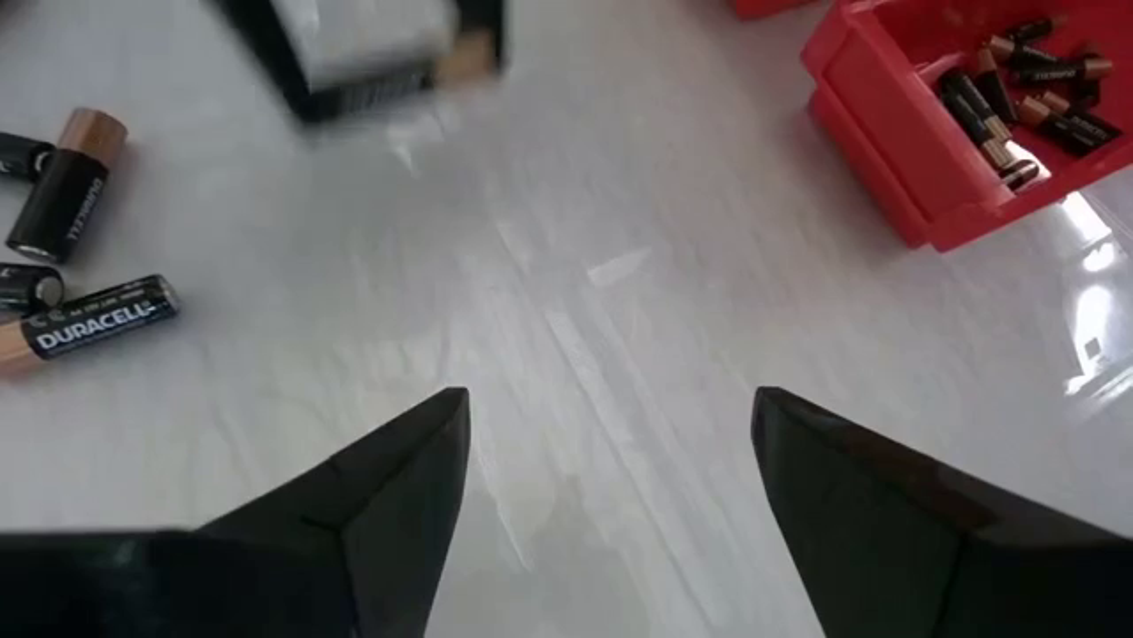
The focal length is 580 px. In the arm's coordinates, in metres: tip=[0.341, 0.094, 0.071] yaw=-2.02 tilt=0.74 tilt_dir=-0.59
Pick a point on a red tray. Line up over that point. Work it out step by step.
Red tray: at (882, 46)
Going straight down, the gripper lands at: (565, 462)
Gap right in the picture ≈ 0.107 m
Gap up in the picture ≈ 0.140 m
Picture right, in the arm's axes = (cos(yaw), sin(yaw)) = (cos(-2.02), sin(-2.02)) = (-0.434, -0.901)
Picture up, in the arm's axes = (-sin(yaw), cos(yaw)) = (0.901, -0.434)
Move = gap right * picture right + gap up * picture up = 0.107 * (-0.434, -0.901) + 0.140 * (0.901, -0.434) = (0.080, -0.157) m
New position = tip + move = (0.341, 0.094) + (0.080, -0.157) = (0.421, -0.063) m
Distance to move = sqrt(0.080^2 + (-0.157)^2) = 0.176 m
Lined up already (within 0.02 m)? 0.176 >= 0.02, so no
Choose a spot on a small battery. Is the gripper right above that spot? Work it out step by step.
Small battery: at (29, 282)
Going straight down, the gripper lands at: (565, 462)
Gap right in the picture ≈ -0.153 m
Gap up in the picture ≈ 0.043 m
Picture right, in the arm's axes = (cos(yaw), sin(yaw)) = (cos(-2.02), sin(-2.02)) = (-0.434, -0.901)
Picture up, in the arm's axes = (-sin(yaw), cos(yaw)) = (0.901, -0.434)
Move = gap right * picture right + gap up * picture up = -0.153 * (-0.434, -0.901) + 0.043 * (0.901, -0.434) = (0.105, 0.119) m
New position = tip + move = (0.341, 0.094) + (0.105, 0.119) = (0.446, 0.213) m
Distance to move = sqrt(0.105^2 + 0.119^2) = 0.159 m
Lined up (within 0.02 m)? 0.159 >= 0.02, so no
